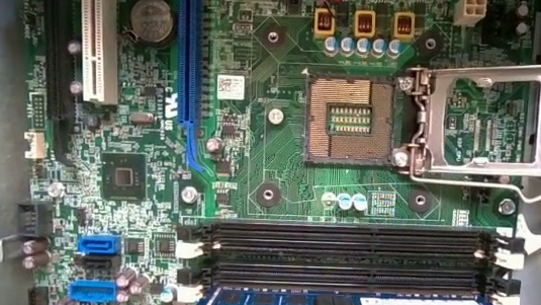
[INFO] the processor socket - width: 4.1 centimetres.
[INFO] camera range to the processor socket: 19.2 centimetres.
